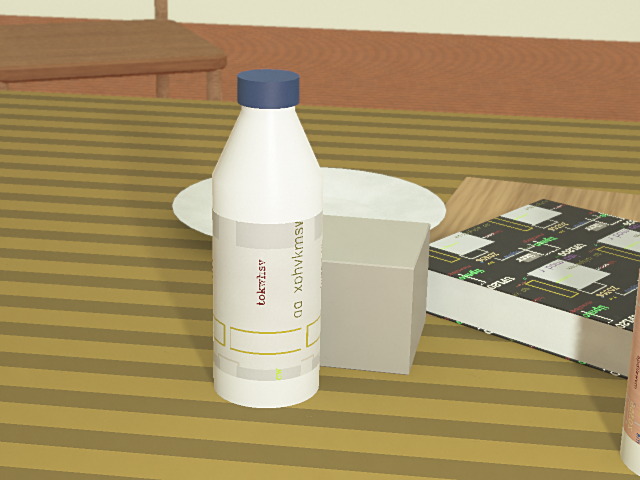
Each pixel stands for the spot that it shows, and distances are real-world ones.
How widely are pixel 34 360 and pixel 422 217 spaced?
0.315 meters

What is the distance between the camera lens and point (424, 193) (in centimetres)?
94.2

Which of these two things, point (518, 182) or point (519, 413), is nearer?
point (519, 413)

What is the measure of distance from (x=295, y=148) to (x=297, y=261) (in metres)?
0.055

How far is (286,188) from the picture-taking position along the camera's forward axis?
0.606m

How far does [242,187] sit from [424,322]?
185mm

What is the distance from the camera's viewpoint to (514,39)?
5113 millimetres

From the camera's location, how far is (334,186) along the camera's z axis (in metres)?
0.972

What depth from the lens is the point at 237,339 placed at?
0.633 meters

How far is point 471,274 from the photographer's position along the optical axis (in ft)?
2.435

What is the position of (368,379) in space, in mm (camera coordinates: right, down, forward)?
(26, 74, 676)

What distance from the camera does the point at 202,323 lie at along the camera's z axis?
29.25 inches

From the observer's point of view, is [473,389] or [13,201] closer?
[473,389]

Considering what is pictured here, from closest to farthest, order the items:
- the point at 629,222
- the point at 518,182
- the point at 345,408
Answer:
the point at 345,408, the point at 629,222, the point at 518,182

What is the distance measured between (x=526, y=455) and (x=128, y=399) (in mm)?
201

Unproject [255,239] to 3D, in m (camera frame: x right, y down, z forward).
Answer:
(-0.031, 0.000, 0.613)

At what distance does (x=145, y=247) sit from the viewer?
86.5 cm
